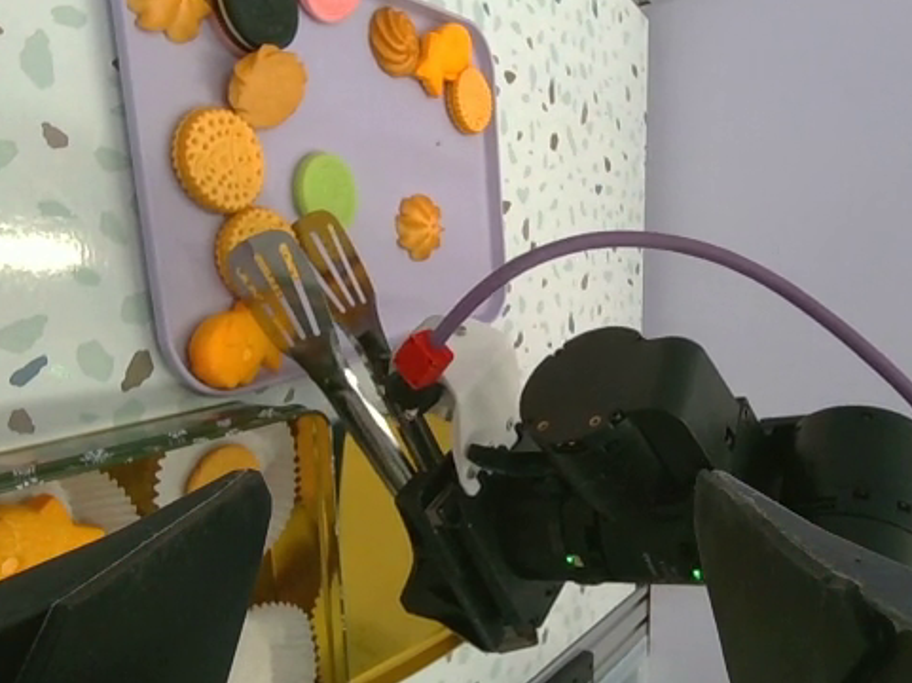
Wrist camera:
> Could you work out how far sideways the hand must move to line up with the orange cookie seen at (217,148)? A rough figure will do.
left: 13 centimeters
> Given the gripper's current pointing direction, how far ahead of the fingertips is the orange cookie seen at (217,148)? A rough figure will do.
22 centimeters
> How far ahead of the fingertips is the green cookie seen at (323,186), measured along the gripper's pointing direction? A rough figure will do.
27 centimeters
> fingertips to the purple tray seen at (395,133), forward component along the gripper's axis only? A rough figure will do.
34 centimeters
